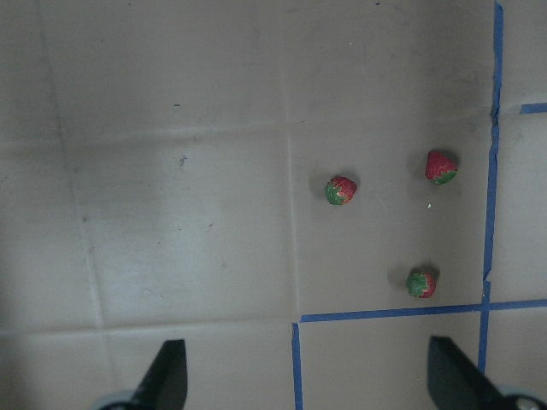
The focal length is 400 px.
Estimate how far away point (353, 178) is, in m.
0.459
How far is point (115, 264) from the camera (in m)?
0.482
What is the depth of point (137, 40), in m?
0.425
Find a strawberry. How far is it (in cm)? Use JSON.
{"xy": [441, 168], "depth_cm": 42.5}
